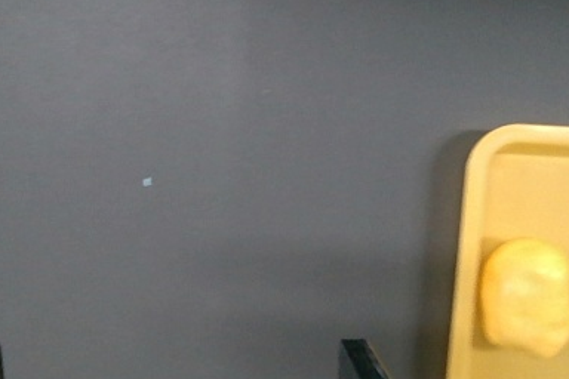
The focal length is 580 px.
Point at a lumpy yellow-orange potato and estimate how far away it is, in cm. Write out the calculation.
Location: (528, 311)
Edge pixels: (528, 239), (528, 350)
Apparent span = 350 − 239 = 111 px
True span ≈ 8.1 cm
Depth = focal length × true span / apparent span = 580 × 8.1 / 111 = 42.3 cm
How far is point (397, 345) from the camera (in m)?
0.471
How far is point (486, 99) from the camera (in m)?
0.457
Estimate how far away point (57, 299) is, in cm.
48.2
